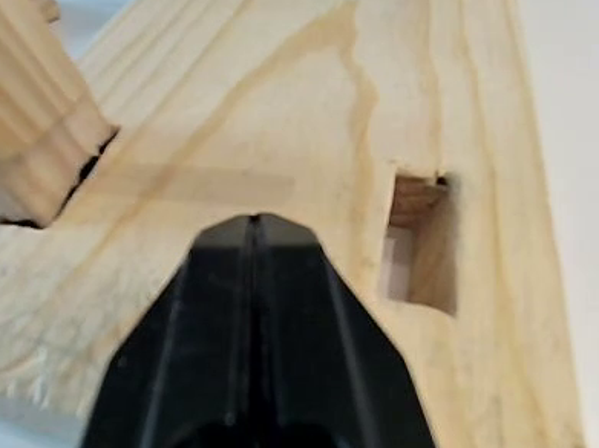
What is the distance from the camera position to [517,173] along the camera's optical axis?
0.12m

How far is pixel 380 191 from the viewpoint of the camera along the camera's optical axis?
0.382 feet

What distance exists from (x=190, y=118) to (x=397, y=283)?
72 mm

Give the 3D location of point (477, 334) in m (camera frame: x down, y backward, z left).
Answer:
(0.021, -0.095, -0.034)

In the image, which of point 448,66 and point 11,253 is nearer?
point 11,253

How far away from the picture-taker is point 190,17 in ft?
0.55

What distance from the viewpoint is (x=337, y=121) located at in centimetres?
13.1

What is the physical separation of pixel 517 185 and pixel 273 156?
0.06 meters

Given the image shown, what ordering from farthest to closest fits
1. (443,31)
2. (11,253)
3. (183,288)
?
(443,31), (11,253), (183,288)

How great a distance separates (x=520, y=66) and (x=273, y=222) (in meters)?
0.10

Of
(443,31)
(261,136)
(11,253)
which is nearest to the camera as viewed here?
(11,253)

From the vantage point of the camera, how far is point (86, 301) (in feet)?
0.31

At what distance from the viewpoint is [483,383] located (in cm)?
9.0

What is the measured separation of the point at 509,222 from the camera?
0.11 meters

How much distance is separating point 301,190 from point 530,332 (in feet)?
0.18

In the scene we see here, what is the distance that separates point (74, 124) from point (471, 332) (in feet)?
0.33

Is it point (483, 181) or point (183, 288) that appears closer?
point (183, 288)

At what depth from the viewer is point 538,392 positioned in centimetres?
9.0

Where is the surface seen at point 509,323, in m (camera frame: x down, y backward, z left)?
(0.019, -0.097, -0.040)

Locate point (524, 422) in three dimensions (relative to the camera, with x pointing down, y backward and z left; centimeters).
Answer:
(3.4, -8.6, -3.8)

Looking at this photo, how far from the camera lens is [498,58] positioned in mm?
152

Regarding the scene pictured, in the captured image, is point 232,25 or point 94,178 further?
point 232,25

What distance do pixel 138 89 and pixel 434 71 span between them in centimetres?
9.0
